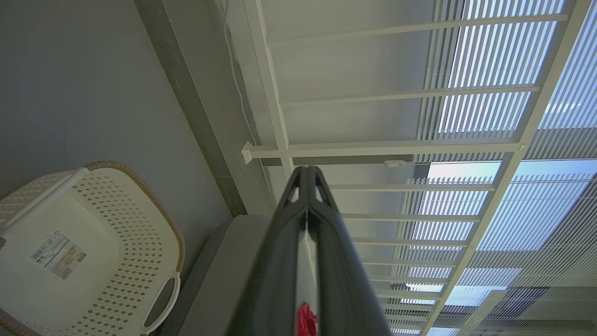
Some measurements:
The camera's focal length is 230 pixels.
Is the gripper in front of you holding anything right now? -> No, the gripper looks empty.
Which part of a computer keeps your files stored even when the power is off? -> The storage drive, such as an SSD or hard disk
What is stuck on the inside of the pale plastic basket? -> A printed label is stuck on the inside of the basket.
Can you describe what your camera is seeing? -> My dark gripper points into a dim space with a pale perforated plastic basket at the lower left, a plain grey wall, and a white metal frame with slatted, bright panels on the right.
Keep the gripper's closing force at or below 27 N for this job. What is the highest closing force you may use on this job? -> 27 N
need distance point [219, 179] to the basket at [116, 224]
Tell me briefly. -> Around 38.5 centimeters.
